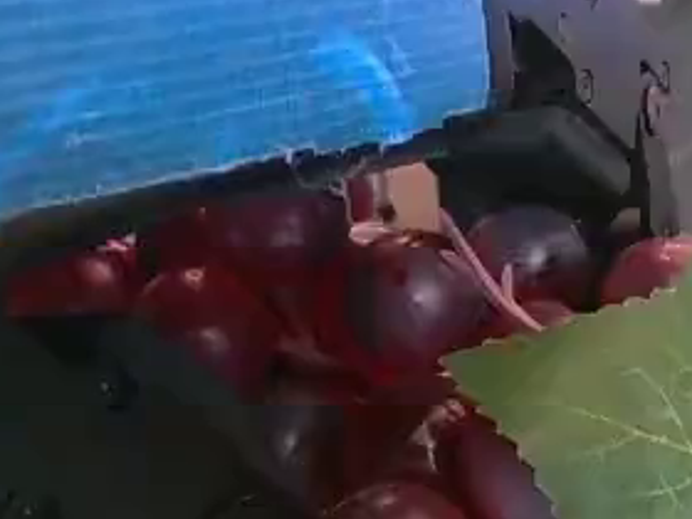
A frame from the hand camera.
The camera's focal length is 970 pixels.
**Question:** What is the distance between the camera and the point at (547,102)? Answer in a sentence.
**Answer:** The scene depth at the point at (547,102) is 118mm.

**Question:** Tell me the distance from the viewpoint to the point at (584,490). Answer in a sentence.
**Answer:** The distance from the camera to the point at (584,490) is 76mm.

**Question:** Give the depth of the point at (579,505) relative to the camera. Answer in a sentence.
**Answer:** The camera sees the point at (579,505) at a depth of 76mm.

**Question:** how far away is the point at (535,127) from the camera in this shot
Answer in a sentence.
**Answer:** Relative to the camera, the point at (535,127) sits at a depth of 118mm.

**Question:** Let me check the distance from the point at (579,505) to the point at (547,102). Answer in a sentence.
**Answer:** The distance separating the point at (579,505) and the point at (547,102) is roughly 58mm.

